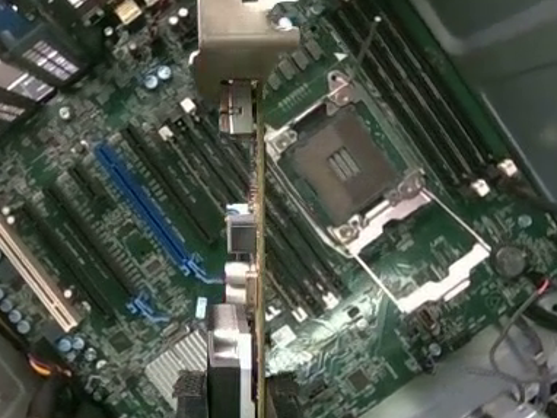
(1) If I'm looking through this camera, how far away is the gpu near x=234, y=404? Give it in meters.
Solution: I'd say 0.137 m.
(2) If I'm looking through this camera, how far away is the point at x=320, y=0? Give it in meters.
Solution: I'd say 0.360 m.
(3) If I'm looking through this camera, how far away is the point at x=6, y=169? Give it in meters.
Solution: I'd say 0.343 m.
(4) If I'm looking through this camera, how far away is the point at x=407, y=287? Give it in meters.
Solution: I'd say 0.381 m.
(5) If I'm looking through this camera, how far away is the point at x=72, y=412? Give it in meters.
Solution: I'd say 0.317 m.
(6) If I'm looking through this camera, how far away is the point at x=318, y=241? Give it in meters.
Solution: I'd say 0.371 m.
